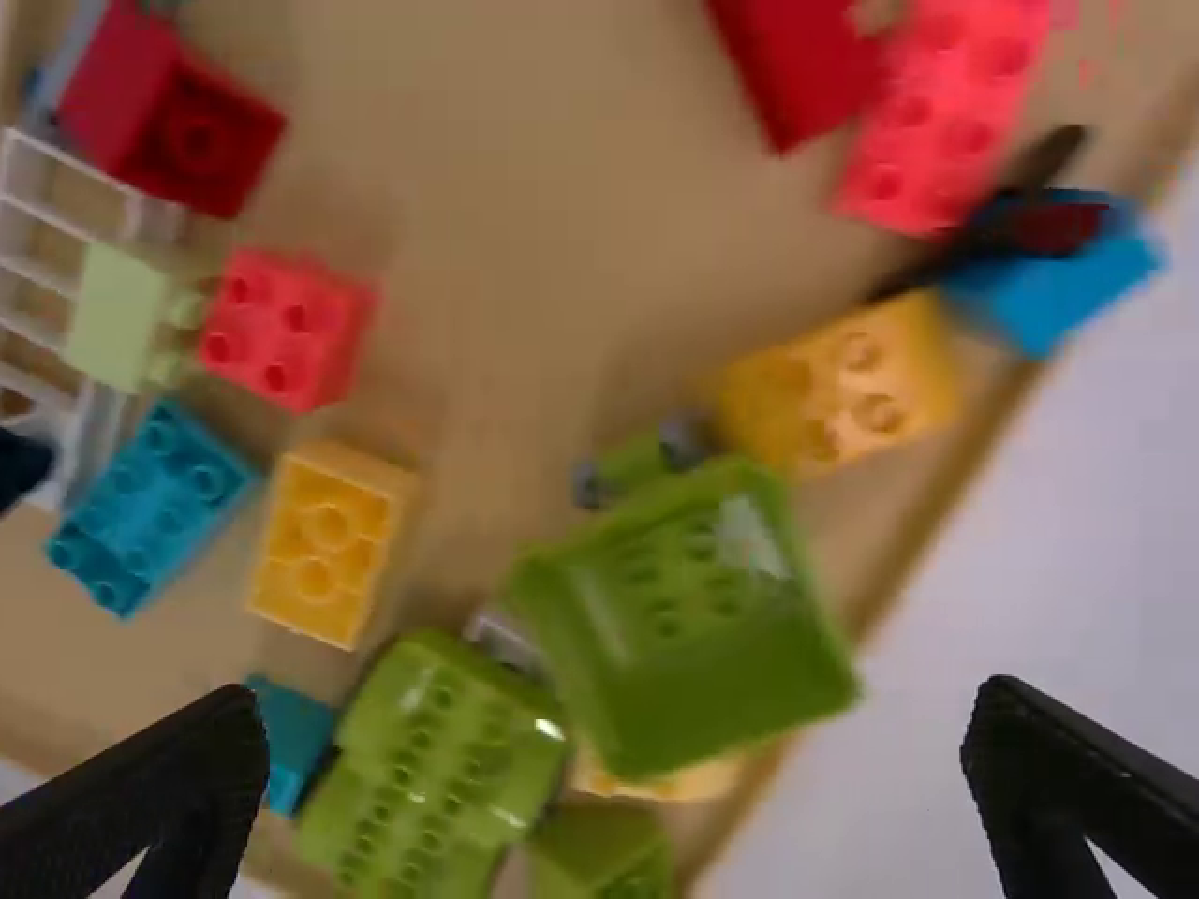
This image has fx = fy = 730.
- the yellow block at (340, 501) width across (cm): 3.3
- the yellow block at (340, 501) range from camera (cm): 19.2
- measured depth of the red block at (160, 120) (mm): 168
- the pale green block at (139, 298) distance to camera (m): 0.173
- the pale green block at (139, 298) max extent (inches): 1.4
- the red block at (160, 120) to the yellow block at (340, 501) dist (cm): 9.9
